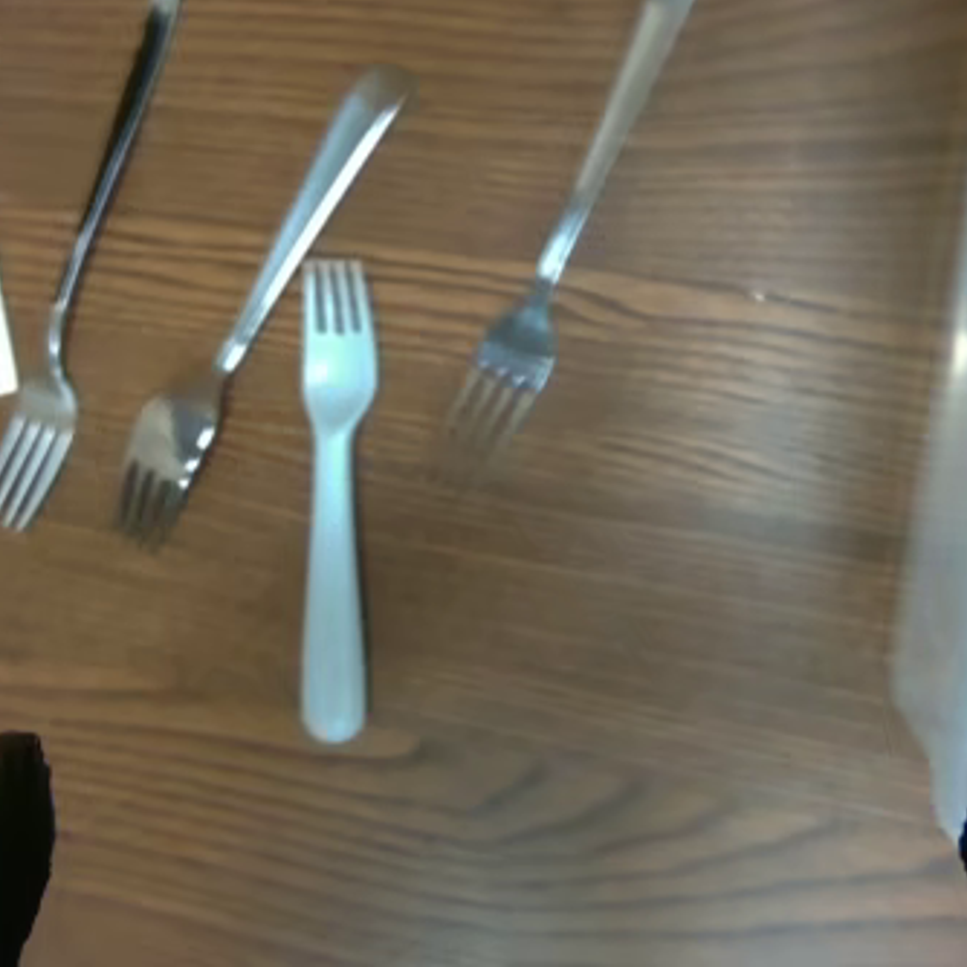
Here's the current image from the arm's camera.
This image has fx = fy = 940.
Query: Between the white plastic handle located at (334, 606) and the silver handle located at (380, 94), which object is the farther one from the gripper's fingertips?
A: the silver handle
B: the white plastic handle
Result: A
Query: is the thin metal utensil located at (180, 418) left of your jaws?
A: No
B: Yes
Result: B
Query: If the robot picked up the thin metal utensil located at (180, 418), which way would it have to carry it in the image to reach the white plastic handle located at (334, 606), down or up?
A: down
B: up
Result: A
